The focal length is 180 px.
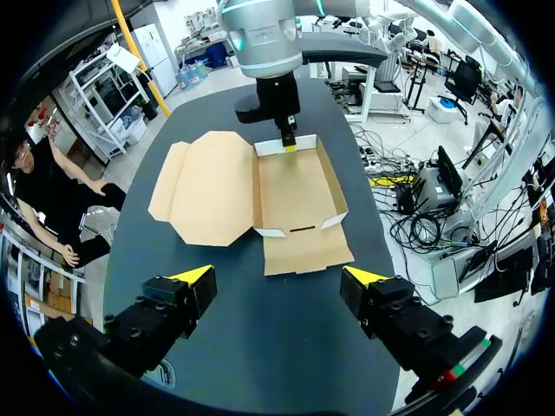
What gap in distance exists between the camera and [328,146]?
1.325 ft

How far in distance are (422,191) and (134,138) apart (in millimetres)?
3498

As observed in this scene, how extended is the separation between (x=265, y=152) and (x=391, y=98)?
1.757 metres

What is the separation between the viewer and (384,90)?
130.0 centimetres

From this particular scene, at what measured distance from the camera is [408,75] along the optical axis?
2127mm

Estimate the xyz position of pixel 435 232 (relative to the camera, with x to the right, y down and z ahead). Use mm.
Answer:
(970, 184, 815)

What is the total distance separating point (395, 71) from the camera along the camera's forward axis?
4.131 feet

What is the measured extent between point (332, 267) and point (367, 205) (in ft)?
0.439

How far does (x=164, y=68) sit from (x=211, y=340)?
4694 mm

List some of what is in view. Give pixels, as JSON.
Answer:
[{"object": "box", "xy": [260, 195]}]

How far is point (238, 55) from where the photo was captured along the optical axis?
188 millimetres

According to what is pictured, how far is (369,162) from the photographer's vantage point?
4.068 feet

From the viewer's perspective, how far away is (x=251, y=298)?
0.868 ft

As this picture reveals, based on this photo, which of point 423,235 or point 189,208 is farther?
point 423,235

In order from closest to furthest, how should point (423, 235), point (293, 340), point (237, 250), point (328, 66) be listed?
point (293, 340) → point (237, 250) → point (423, 235) → point (328, 66)

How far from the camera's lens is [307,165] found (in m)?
0.380

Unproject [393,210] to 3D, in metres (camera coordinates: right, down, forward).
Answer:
(0.705, 0.044, 0.976)

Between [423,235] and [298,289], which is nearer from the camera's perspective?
[298,289]
